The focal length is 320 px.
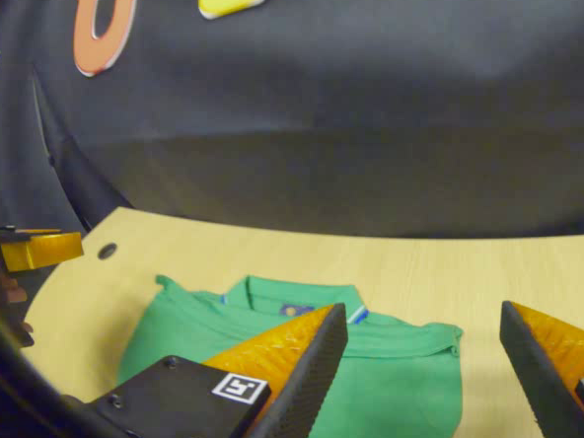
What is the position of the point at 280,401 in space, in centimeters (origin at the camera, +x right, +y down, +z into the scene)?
(-1.0, 6.0, 8.0)

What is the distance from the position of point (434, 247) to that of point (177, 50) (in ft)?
1.484

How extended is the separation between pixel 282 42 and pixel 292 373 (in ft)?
1.084

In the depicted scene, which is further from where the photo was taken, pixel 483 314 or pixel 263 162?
pixel 263 162

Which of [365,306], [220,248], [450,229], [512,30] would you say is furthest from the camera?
[220,248]

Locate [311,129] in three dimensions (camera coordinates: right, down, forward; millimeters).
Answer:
(18, -113, 348)

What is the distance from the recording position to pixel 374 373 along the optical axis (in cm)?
24.9

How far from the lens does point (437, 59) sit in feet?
0.781

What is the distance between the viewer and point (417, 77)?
0.258 m

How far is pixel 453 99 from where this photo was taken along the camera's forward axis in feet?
0.841

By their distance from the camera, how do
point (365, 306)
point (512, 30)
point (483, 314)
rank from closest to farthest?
point (512, 30) → point (483, 314) → point (365, 306)

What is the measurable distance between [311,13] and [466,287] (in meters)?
0.372

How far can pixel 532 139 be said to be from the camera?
246mm

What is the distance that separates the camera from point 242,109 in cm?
36.8

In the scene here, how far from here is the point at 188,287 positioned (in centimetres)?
42.6

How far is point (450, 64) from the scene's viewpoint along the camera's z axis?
235 millimetres

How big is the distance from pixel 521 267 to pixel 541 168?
136mm

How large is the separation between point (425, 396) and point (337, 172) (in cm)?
29.0

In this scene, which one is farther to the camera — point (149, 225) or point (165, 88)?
point (149, 225)

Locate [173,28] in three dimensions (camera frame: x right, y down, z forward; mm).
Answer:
(-194, -267, 341)

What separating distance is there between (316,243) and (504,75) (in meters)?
0.335

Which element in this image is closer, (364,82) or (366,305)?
(364,82)

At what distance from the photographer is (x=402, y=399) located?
0.219m
